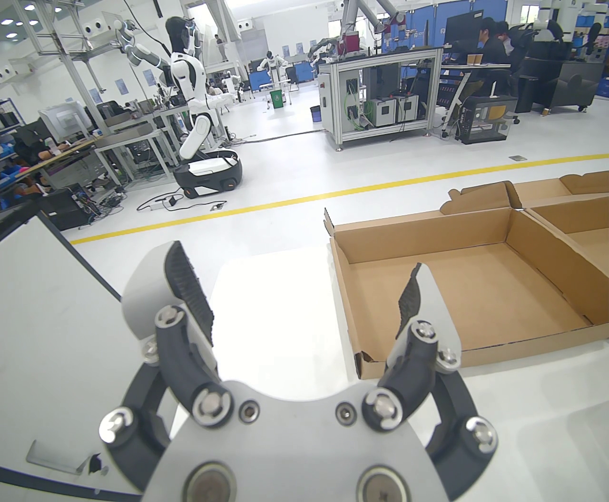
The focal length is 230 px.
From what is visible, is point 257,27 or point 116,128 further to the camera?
point 257,27

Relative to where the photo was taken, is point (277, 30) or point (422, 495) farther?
point (277, 30)

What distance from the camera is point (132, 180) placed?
135.13 inches

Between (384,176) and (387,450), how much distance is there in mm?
2389

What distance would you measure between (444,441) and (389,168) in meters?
2.525

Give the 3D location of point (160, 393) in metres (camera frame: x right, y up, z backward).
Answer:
(-0.048, -0.049, -0.076)

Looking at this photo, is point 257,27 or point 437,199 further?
point 257,27

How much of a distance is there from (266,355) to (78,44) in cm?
500.4

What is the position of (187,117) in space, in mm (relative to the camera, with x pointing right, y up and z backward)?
(-1485, 1843, -2986)

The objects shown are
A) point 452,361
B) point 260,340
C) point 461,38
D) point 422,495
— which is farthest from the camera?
point 461,38

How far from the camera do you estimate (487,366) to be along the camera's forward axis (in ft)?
0.819

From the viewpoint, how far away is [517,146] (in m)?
2.202

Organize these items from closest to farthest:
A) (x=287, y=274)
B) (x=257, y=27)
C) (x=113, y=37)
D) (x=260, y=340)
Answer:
1. (x=260, y=340)
2. (x=287, y=274)
3. (x=113, y=37)
4. (x=257, y=27)

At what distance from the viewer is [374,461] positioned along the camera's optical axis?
5.1 cm

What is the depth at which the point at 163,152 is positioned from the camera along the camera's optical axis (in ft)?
10.871

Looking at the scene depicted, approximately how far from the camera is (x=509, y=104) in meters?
2.233

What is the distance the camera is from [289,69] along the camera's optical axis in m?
5.798

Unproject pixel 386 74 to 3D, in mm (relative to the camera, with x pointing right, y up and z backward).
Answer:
(1113, 2246, -2729)

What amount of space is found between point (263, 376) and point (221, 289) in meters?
0.192

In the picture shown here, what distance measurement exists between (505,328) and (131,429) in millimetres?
389

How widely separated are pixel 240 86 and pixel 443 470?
807.9cm

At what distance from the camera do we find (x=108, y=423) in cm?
6.1

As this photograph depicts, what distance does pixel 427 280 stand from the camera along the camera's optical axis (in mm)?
101
